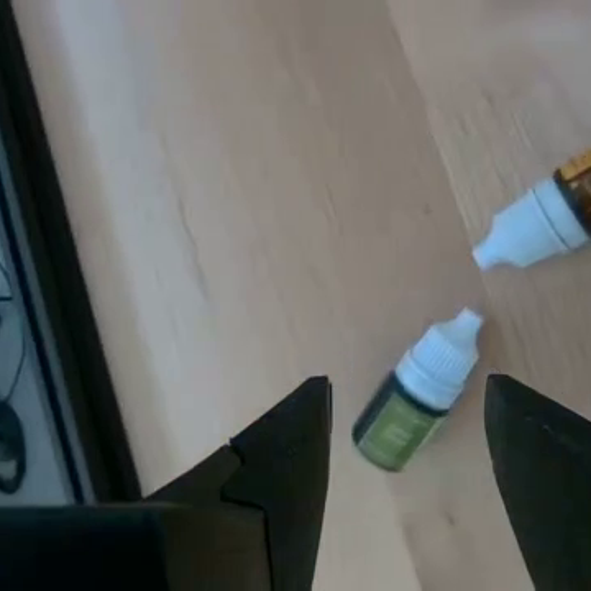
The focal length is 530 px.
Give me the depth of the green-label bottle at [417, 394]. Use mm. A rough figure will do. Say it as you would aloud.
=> one hundred thirty-six millimetres
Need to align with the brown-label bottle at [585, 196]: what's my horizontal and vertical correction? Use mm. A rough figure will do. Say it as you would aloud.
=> right: thirty-nine millimetres and up: thirty-eight millimetres
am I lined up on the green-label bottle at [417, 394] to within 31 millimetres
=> yep
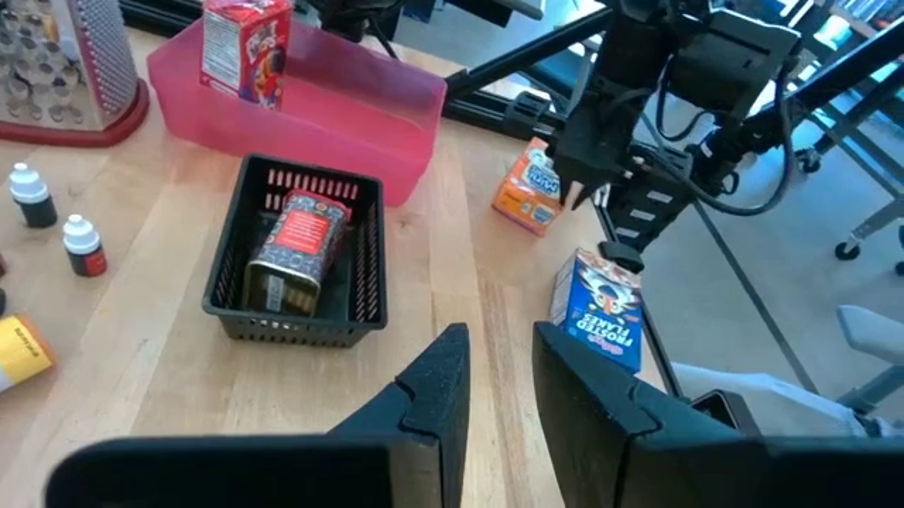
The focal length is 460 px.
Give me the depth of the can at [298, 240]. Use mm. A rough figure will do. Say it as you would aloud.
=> three hundred four millimetres
